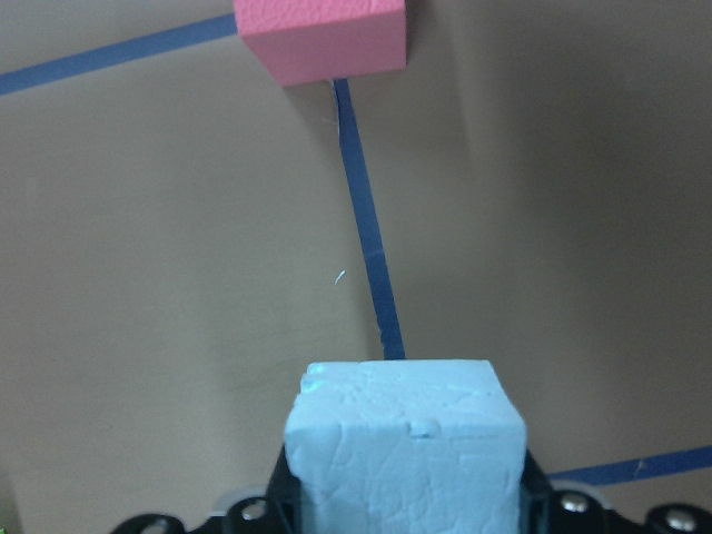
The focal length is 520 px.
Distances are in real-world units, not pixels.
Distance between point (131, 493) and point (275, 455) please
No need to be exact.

3 inches

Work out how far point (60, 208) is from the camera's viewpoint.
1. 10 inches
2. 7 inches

1.

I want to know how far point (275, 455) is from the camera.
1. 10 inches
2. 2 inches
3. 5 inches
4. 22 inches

1.

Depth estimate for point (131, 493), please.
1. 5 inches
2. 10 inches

2.

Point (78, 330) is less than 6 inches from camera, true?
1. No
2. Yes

1.

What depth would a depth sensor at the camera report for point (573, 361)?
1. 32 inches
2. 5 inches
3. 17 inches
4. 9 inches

4.

